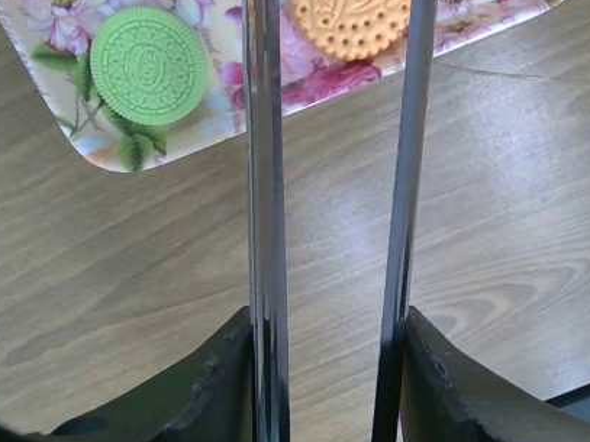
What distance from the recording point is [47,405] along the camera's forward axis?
0.29 meters

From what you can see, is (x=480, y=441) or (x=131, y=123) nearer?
(x=480, y=441)

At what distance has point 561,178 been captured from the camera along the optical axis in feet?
0.82

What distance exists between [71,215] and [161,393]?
185 mm

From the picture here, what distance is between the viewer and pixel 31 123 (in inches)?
9.59

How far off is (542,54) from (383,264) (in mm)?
114

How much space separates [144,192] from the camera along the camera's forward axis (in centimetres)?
25.3

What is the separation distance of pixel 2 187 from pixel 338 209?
14.6cm

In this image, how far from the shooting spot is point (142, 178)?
0.25 meters

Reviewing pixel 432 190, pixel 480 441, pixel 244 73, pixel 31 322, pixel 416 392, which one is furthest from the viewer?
pixel 31 322

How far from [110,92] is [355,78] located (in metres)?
0.10

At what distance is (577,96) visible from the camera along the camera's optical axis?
239mm

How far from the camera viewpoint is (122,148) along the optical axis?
0.780 ft

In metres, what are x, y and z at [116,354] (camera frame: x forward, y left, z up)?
(0.279, 0.087, -0.065)

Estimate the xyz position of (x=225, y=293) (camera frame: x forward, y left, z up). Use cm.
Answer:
(26.9, 3.3, -3.4)

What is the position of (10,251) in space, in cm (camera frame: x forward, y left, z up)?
(26.2, 12.7, -1.4)

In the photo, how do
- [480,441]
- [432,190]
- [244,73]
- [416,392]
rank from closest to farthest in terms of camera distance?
[480,441] → [416,392] → [244,73] → [432,190]

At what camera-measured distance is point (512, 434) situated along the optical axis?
0.07 metres

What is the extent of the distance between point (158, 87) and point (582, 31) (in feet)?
0.57

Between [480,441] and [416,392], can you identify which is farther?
[416,392]

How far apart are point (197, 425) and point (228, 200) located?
17.8 cm

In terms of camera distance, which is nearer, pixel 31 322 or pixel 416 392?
pixel 416 392

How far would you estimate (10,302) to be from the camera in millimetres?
270
